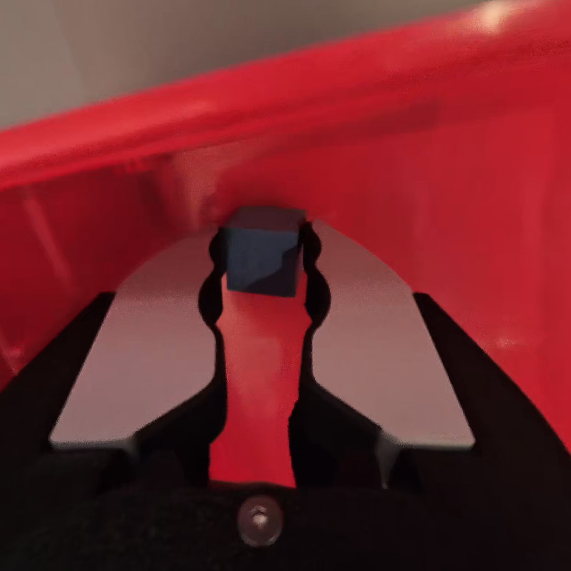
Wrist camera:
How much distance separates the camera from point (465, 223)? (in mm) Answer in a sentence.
It's 154 mm away.
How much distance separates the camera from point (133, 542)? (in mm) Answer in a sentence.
It's 49 mm away.
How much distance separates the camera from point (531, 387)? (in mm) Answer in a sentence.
It's 191 mm away.
